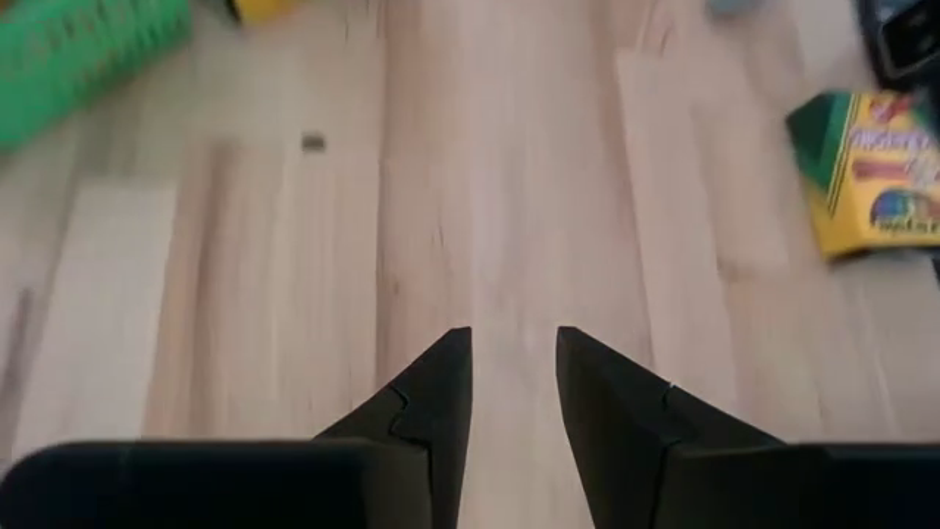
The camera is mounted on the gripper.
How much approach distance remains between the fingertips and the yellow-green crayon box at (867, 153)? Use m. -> 0.180 m
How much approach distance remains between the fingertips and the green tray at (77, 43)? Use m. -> 0.122 m
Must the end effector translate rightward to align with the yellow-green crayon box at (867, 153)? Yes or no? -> yes
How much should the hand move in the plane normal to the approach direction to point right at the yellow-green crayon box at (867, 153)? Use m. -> 0.214 m to the right, 0.026 m up
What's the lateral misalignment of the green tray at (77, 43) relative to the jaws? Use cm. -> 17.8 cm to the left
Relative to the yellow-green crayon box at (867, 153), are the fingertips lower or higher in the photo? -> lower
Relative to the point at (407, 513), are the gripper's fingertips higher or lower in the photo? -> higher
